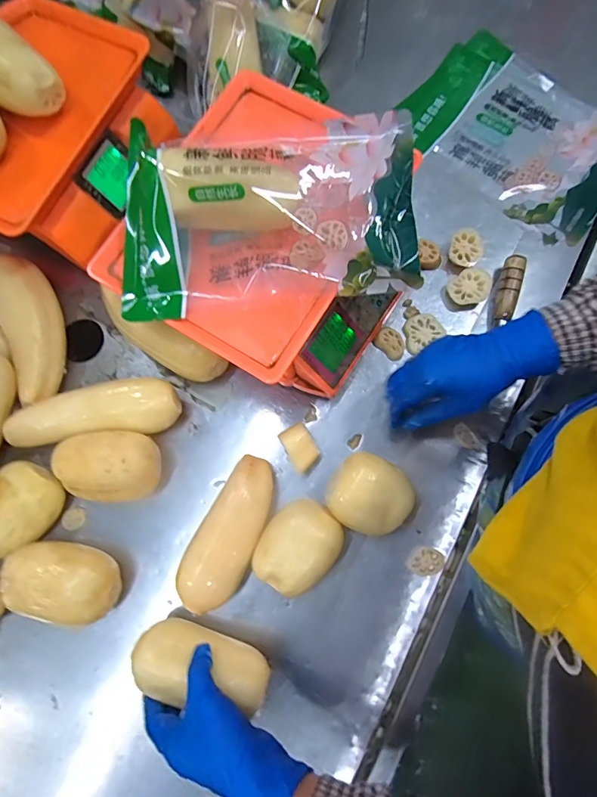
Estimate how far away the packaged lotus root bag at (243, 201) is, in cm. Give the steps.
Edges: (125, 216), (414, 216)
Actual size ≈ 27.9 cm
Apparent size = 414 - 125 = 289 px
Focal length ≈ 430 px
Distance from the camera = focal length · actual size / apparent size = 430 · 27.9 / 289 = 41.5 cm
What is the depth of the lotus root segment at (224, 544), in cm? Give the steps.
Edges: (266, 461), (190, 612)
Actual size ≈ 18.9 cm
Apparent size = √((266 - 190)² + (612 - 461)²) = 169 px
Distance from the camera = focal length · actual size / apparent size = 430 · 18.9 / 169 = 48.1 cm
